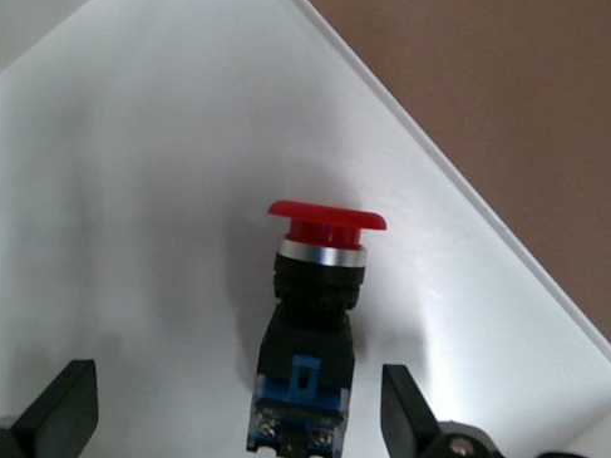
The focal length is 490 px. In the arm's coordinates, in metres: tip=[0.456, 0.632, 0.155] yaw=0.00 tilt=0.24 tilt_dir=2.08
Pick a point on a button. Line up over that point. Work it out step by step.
Button: at (314, 329)
Spot straight below the gripper: (249, 366)
Offset right in the image ≈ 0.023 m
Offset up in the image ≈ 0.013 m
Image right, in the arm's axes = (cos(yaw), sin(yaw)) = (cos(0.00), sin(0.00)) = (1.000, 0.000)
Image up, in the arm's axes = (-sin(yaw), cos(yaw)) = (0.000, 1.000)
Move = offset right * image right + offset up * image up = 0.023 * (1.000, 0.000) + 0.013 * (0.000, 1.000) = (0.023, 0.013) m
Goal = tip + move = (0.456, 0.632) + (0.023, 0.013) = (0.479, 0.645) m
Length of the move = sqrt(0.023^2 + 0.013^2) = 0.026 m
Lined up before the move (within 0.02 m)? 0.026 >= 0.02, so no
